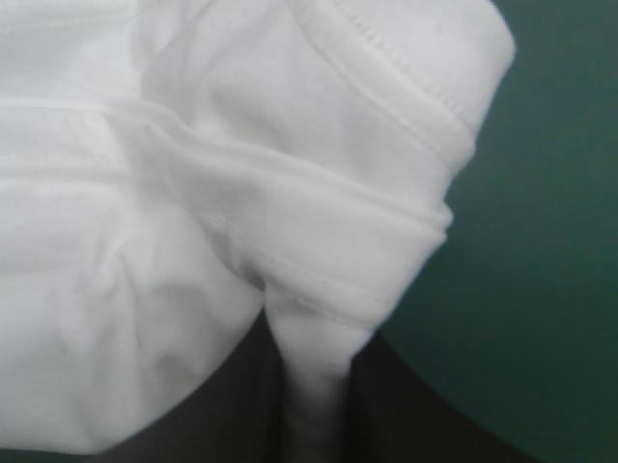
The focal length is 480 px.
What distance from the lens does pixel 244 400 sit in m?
0.075

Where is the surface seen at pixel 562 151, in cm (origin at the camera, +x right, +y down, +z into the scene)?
(8.9, -2.0, 16.9)

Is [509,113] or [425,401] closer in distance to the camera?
[425,401]

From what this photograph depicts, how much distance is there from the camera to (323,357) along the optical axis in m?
0.096

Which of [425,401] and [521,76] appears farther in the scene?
[521,76]

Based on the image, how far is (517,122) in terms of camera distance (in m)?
0.169

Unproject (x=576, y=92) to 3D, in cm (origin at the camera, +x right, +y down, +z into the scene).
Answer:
(9.3, -4.1, 16.7)

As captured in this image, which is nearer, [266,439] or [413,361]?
[266,439]

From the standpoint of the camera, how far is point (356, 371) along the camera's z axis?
0.284 feet

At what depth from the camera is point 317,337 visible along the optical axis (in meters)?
0.097

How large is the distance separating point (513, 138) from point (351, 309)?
0.105 meters

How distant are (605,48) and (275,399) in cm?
16.2

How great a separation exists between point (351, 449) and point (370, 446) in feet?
0.083

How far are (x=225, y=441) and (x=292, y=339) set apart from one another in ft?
0.121

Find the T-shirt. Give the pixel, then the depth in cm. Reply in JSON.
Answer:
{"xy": [319, 386], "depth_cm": 9.6}

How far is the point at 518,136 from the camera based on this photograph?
0.170m

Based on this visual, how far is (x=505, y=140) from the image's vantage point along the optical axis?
170 mm

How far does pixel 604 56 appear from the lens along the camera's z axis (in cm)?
16.5
